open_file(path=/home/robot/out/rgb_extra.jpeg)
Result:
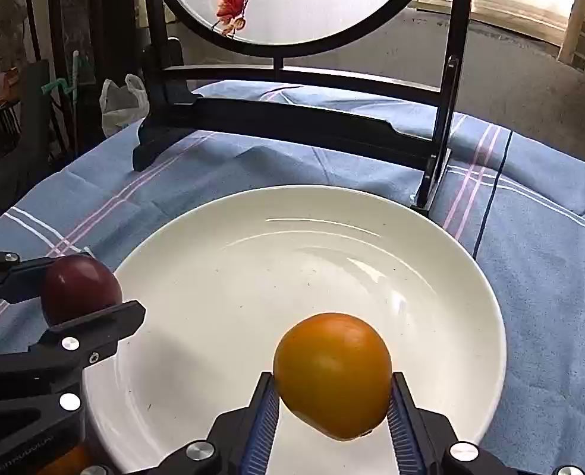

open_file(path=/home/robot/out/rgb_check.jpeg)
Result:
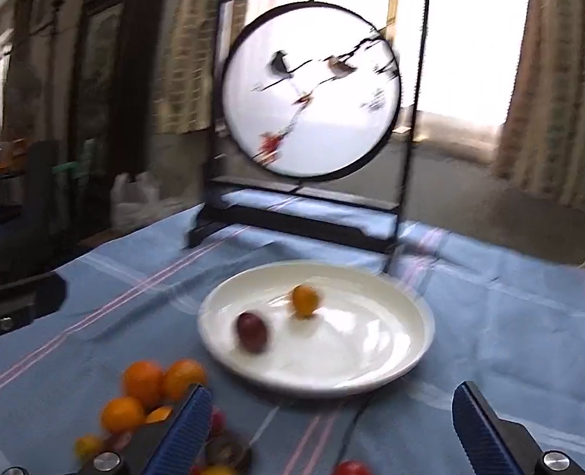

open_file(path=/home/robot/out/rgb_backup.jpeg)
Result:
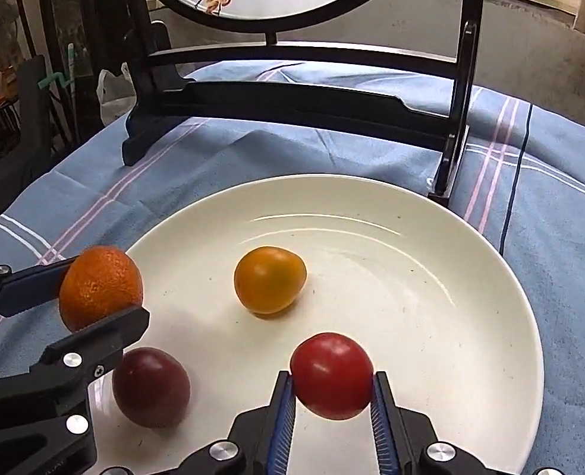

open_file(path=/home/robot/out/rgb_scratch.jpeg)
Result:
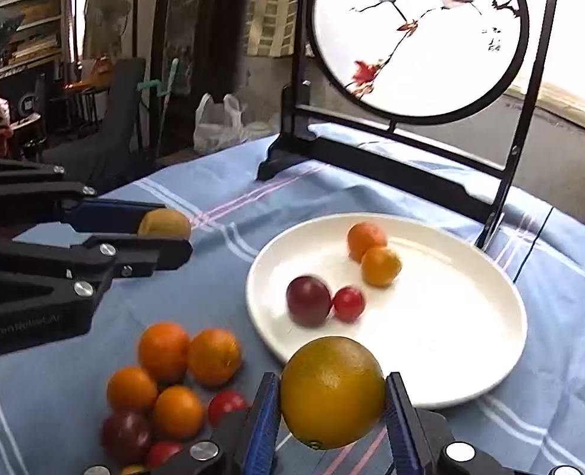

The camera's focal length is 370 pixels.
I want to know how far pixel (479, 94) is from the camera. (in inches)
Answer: 15 inches from the camera.
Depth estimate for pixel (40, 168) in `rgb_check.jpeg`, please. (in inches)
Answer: Depth: 68 inches.
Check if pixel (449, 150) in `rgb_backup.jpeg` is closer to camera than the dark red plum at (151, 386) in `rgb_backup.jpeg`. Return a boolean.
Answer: false
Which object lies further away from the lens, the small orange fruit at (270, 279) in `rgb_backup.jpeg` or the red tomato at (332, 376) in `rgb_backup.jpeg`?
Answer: I'd go with the small orange fruit.
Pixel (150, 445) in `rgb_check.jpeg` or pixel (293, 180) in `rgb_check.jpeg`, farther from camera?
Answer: Pixel (293, 180) in `rgb_check.jpeg`, it's more distant.
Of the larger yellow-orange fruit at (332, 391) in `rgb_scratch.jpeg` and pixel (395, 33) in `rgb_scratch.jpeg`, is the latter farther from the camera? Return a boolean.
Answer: true
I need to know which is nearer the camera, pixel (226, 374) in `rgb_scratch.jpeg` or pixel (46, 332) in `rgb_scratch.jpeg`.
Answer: Pixel (46, 332) in `rgb_scratch.jpeg` is closer.
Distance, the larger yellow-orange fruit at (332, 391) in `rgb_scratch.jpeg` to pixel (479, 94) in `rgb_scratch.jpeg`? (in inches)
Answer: They're about 16 inches apart.
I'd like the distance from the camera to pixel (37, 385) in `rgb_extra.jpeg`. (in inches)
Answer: I'd estimate 4 inches.
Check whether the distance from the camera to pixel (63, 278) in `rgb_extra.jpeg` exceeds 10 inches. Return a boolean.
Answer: false
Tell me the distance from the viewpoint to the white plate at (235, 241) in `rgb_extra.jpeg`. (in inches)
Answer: Approximately 11 inches.
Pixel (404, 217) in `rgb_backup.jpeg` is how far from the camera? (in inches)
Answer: Looks like 9 inches.
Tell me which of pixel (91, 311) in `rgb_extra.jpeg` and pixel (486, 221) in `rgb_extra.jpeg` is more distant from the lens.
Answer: I'd go with pixel (486, 221) in `rgb_extra.jpeg`.
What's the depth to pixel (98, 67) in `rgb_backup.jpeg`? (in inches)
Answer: I'd say 49 inches.
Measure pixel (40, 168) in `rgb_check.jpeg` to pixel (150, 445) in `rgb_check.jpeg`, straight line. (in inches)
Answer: 89 inches
